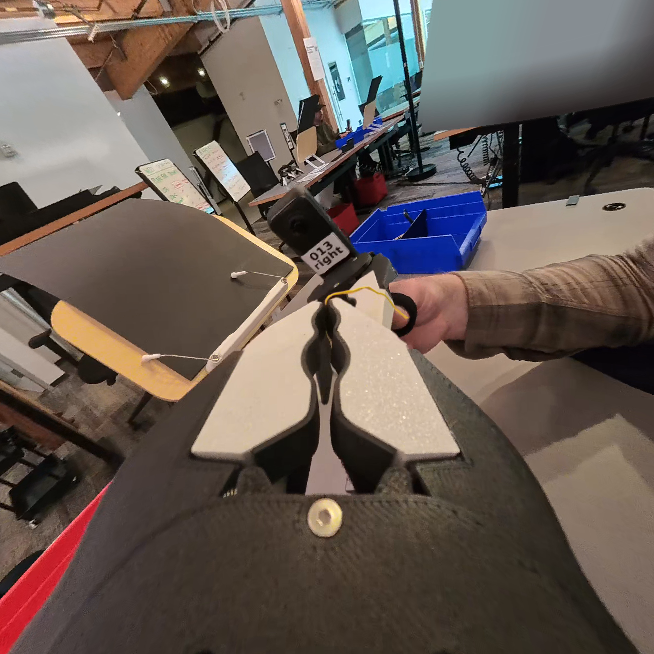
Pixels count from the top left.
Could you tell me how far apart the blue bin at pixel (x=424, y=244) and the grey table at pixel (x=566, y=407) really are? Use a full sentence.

The real-world distance between the blue bin at pixel (x=424, y=244) and the grey table at pixel (x=566, y=407) is approximately 38.6 centimetres.

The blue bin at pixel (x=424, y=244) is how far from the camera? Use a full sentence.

The range from the camera to the blue bin at pixel (x=424, y=244) is 59.3 centimetres.

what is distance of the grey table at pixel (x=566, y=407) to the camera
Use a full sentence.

Looking through the camera, the grey table at pixel (x=566, y=407) is about 33.8 centimetres away.

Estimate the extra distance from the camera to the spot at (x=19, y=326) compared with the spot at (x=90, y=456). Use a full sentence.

The offset in depth of the spot at (x=19, y=326) relative to the spot at (x=90, y=456) is 124.3 centimetres.

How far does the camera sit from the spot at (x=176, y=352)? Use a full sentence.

The depth of the spot at (x=176, y=352) is 39.0 centimetres.

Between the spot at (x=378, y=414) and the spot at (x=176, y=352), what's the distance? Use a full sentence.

The straight-line distance between the spot at (x=378, y=414) and the spot at (x=176, y=352) is 39.1 centimetres.

